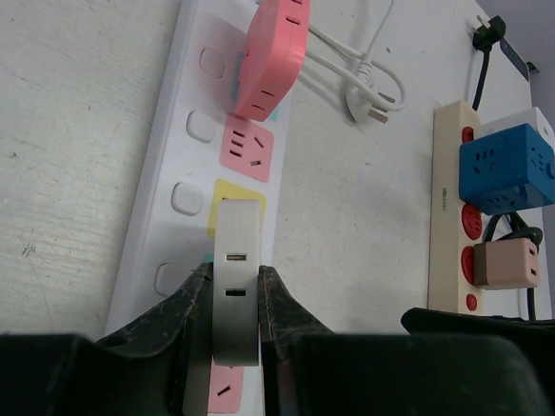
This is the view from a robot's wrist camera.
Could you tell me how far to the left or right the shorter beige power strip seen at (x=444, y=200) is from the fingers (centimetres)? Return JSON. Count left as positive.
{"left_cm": -19.6}
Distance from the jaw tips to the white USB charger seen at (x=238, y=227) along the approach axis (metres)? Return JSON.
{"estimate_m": 0.007}
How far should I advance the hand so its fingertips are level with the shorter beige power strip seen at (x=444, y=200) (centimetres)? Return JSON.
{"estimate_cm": 17.9}
